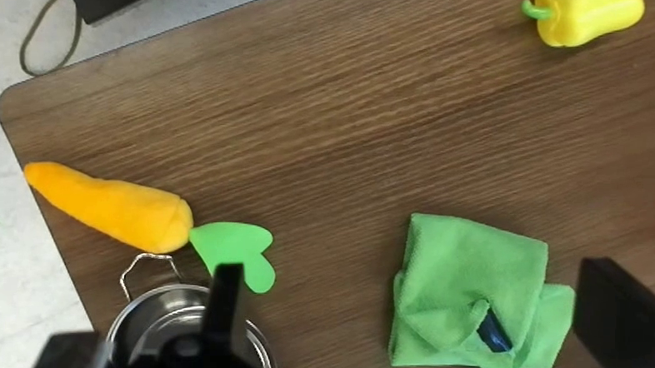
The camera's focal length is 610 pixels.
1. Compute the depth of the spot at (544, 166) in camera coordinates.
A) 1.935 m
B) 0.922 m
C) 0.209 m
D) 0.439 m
D
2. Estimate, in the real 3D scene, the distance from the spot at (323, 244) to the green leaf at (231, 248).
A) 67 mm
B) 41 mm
A
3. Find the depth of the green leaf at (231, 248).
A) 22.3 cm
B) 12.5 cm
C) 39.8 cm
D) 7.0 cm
C
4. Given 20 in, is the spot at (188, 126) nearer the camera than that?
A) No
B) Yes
B
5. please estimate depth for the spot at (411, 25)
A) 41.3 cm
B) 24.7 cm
A
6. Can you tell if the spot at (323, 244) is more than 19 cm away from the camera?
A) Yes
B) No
A
